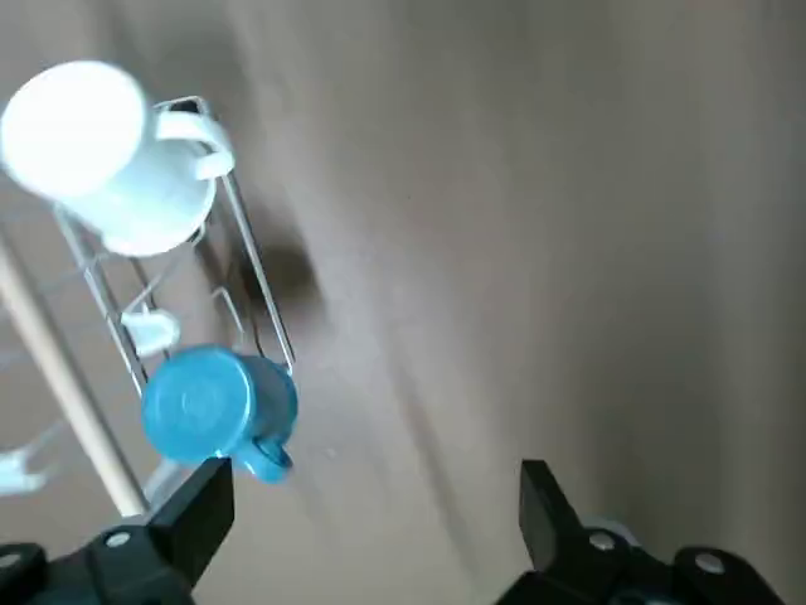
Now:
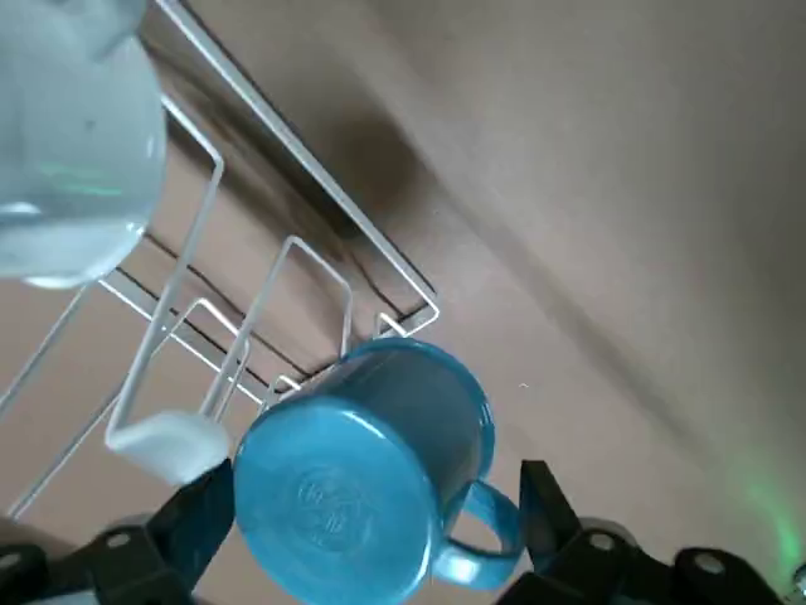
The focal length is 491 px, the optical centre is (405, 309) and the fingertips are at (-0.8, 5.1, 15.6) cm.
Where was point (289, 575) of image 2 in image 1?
[158, 432]
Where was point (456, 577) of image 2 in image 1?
[251, 468]
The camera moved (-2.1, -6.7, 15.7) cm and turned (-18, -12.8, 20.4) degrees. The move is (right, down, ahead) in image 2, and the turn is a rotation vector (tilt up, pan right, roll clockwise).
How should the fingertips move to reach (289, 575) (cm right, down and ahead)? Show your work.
Same point in image 1: (158, 432)
Lens distortion: small
Without the rotation = (158, 432) rotated by (18, 12.8, -20.4) degrees = (315, 325)
Disparity in y = 325 - 575 = -250 px
Pixels from centre = 325 - 309 = 16 px
Depth = (focal length * move down - pixels from centre * move ahead) / disparity = (491 * (-6.7) - 16 * 15.7) / (-250) = (-3289.7 - 251.2) / (-250) = -3540.9 / (-250) = 14.2 cm
Right of the camera = (x - centre x) * depth / focal length = (289 - 405) * 14.2 / 491 = -3.4 cm
Down from the camera = (y - centre y) * depth / focal length = (575 - 309) * 14.2 / 491 = 7.7 cm
From the fingertips = (right, down, depth) - fingertips = (-3.4, 7.7, 14.2) - (-0.8, 5.1, 15.6) = (-2.6, 2.6, -1.4) cm
Would closing now pinch that exact spot? no
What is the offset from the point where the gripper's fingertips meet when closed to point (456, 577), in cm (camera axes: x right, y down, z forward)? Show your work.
Same point in image 1: (251, 468)
Lens distortion: small
Without the rotation = (251, 468) rotated by (18, 12.8, -20.4) degrees = (402, 329)
Disparity in y = 329 - 577 = -248 px
Pixels from centre = 329 - 309 = 20 px
Depth = (focal length * move down - pixels from centre * move ahead) / disparity = (491 * (-6.7) - 20 * 15.7) / (-248) = (-3289.7 - 314) / (-248) = -3603.7 / (-248) = 14.5 cm
Right of the camera = (x - centre x) * depth / focal length = (456 - 405) * 14.5 / 491 = 1.5 cm
Down from the camera = (y - centre y) * depth / focal length = (577 - 309) * 14.5 / 491 = 7.9 cm
From the fingertips = (right, down, depth) - fingertips = (1.5, 7.9, 14.5) - (-0.8, 5.1, 15.6) = (2.3, 2.8, -1.1) cm
Would closing now pinch that exact spot? no
